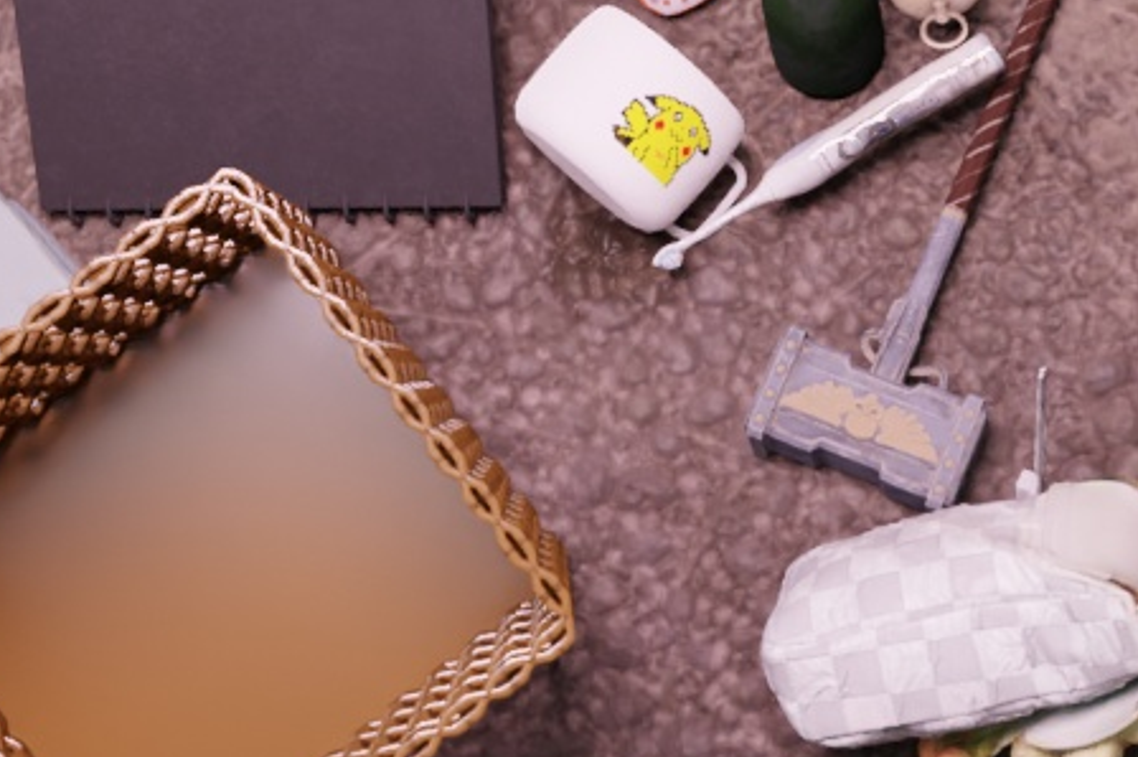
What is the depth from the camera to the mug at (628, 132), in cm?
108.4
